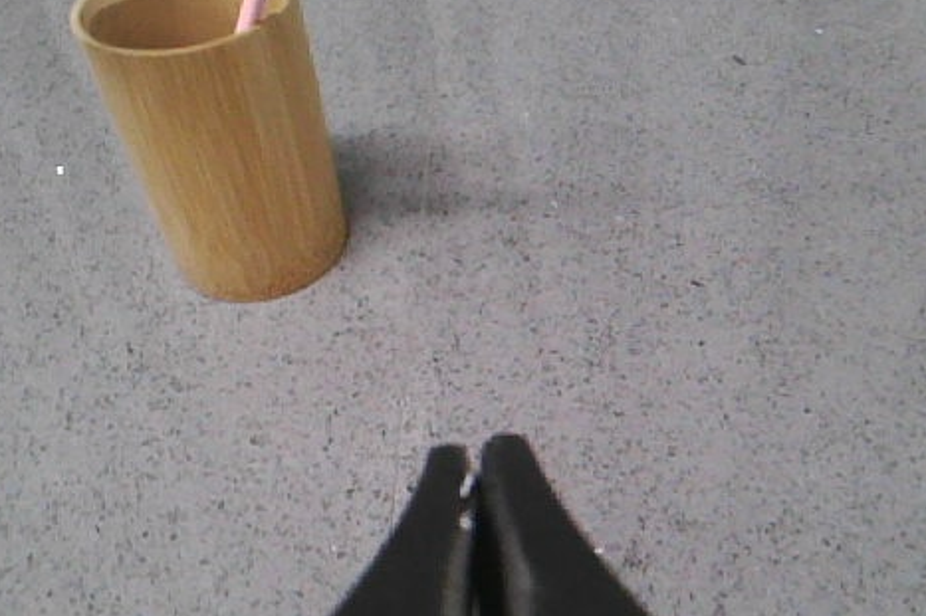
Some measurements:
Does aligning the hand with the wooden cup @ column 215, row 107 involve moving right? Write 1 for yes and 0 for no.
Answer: 0
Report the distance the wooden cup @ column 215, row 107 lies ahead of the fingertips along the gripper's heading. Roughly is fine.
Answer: 25 cm
